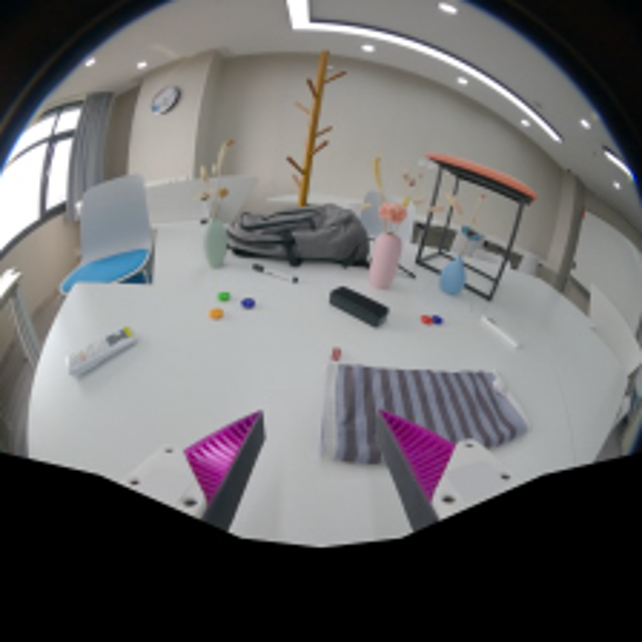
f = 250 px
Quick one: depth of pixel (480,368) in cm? ~44.1 cm
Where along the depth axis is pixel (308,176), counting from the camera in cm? ~113.7 cm
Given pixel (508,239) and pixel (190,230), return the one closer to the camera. Pixel (190,230)
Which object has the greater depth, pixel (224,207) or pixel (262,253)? Pixel (224,207)
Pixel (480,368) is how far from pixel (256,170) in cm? ~275.4 cm
